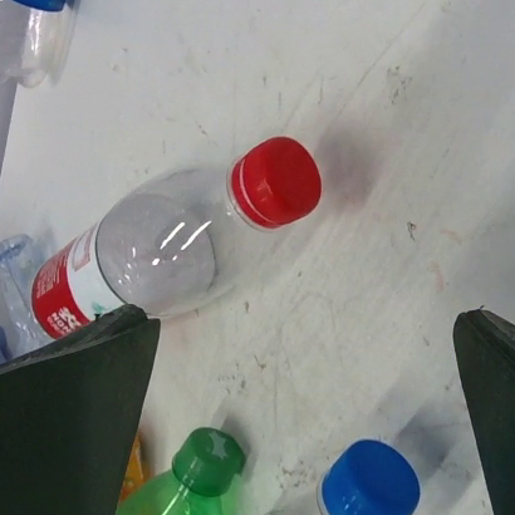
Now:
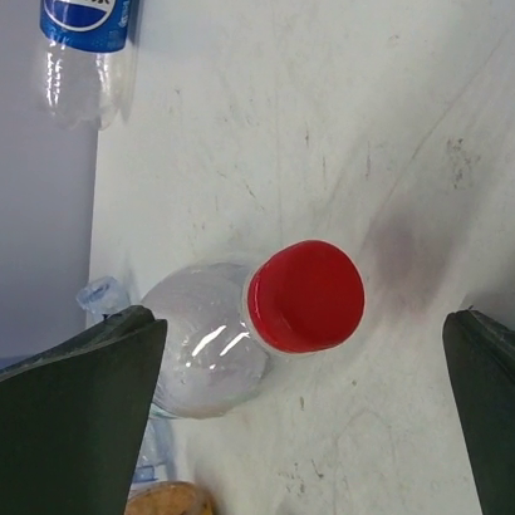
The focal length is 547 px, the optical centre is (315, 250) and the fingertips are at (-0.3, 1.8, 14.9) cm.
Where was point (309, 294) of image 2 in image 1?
[286, 172]
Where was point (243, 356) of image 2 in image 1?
[201, 248]
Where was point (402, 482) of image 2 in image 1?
[341, 344]
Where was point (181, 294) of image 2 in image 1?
[138, 209]
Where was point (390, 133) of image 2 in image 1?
[340, 68]
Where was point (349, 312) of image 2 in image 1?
[312, 191]
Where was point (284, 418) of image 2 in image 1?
[227, 326]
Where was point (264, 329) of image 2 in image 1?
[246, 203]
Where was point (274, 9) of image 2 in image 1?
out of view
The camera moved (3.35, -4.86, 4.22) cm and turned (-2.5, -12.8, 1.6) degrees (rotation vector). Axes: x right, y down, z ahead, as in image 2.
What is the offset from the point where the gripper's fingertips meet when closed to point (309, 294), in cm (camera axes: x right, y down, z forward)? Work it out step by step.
Same point in image 1: (286, 172)
Lens distortion: small
Without the rotation = (286, 172) rotated by (2.5, 12.8, -1.6) degrees = (407, 145)
Disparity in y = 145 - 294 = -149 px
Pixels from centre = 145 - 250 = -105 px
Depth = (focal length * move down - pixels from centre * move ahead) / disparity = (547 * (-4.86) - (-105) * 4.22) / (-149) = (-2658.42 - (-443.1)) / (-149) = -2215.32 / (-149) = 14.9 cm
Right of the camera = (x - centre x) * depth / focal length = (309 - 315) * 14.9 / 547 = -0.2 cm
Down from the camera = (y - centre y) * depth / focal length = (294 - 250) * 14.9 / 547 = 1.2 cm
From the fingertips = (right, down, depth) - fingertips = (-0.2, 1.2, 14.9) - (-0.3, 1.8, 14.9) = (0.1, -0.6, 0.0) cm
Between the fingers? yes
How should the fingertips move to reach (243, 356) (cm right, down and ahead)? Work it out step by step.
Same point in image 1: (201, 248)
Lens distortion: small
Without the rotation = (201, 248) rotated by (2.5, 12.8, -1.6) degrees = (324, 226)
Disparity in y = 226 - 356 = -130 px
Pixels from centre = 226 - 250 = -24 px
Depth = (focal length * move down - pixels from centre * move ahead) / disparity = (547 * (-4.86) - (-24) * 4.22) / (-130) = (-2658.42 - (-101.28)) / (-130) = -2557.14 / (-130) = 19.7 cm
Right of the camera = (x - centre x) * depth / focal length = (243 - 315) * 19.7 / 547 = -2.6 cm
Down from the camera = (y - centre y) * depth / focal length = (356 - 250) * 19.7 / 547 = 3.8 cm
From the fingertips = (right, down, depth) - fingertips = (-2.6, 3.8, 19.7) - (-0.3, 1.8, 14.9) = (-2.3, 2.0, 4.8) cm
Between the fingers? no
